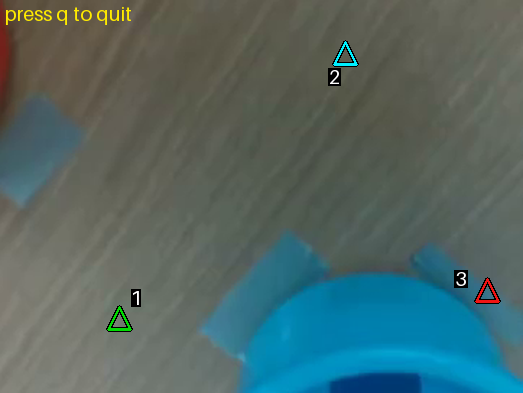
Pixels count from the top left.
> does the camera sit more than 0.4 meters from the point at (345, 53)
No
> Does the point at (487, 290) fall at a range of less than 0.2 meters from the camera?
No
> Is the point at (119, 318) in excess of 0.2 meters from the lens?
Yes
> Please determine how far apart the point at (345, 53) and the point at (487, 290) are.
Around 0.084 meters
